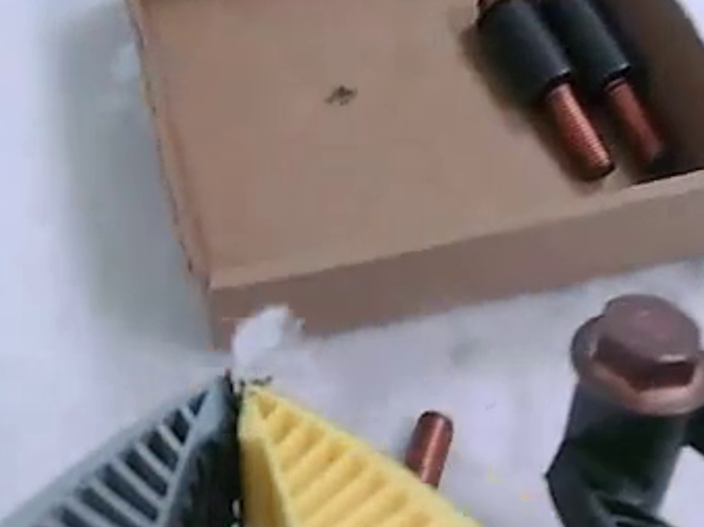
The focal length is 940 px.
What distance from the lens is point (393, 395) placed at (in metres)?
0.250

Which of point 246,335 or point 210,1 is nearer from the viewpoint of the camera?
point 246,335

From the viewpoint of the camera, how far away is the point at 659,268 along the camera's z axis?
0.275 meters

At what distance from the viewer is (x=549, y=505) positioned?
0.237 metres

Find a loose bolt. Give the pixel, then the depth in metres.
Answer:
(428, 447), 0.236 metres

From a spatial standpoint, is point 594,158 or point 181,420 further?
point 594,158

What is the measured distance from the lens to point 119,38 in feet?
1.039

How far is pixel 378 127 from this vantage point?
0.970 ft

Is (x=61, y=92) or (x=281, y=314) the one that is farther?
(x=61, y=92)

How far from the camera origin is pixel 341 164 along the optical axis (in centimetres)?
28.7

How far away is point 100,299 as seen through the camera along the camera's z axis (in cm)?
26.1

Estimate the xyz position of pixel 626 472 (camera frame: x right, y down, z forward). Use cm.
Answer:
(4.1, 3.1, 14.7)

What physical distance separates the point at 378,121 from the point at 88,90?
9.7 centimetres

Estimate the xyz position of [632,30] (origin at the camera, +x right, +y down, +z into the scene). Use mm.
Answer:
(87, -73, 295)

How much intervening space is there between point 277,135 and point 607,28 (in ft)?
0.355

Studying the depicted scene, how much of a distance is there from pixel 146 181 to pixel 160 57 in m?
0.049

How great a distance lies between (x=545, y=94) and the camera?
0.291 metres

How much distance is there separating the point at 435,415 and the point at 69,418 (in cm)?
9.4
